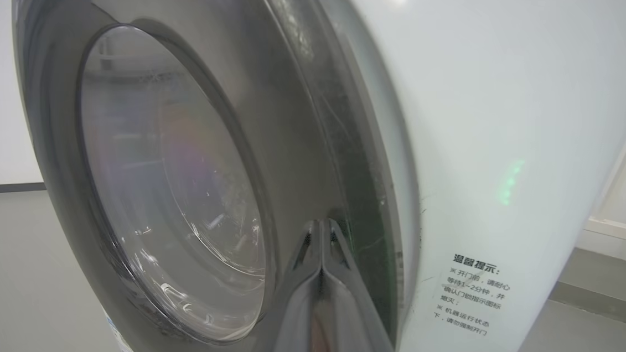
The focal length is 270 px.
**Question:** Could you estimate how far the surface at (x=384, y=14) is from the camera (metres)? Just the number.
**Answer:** 0.126

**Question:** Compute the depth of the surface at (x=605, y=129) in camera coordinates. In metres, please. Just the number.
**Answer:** 0.098

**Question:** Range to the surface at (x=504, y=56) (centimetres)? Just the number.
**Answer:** 10.8

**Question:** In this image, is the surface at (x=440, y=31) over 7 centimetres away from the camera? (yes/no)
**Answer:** Yes

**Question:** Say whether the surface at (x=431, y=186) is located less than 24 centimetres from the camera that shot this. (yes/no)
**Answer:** Yes

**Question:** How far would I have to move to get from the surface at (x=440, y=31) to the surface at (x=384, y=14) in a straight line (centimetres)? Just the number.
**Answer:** 2.6

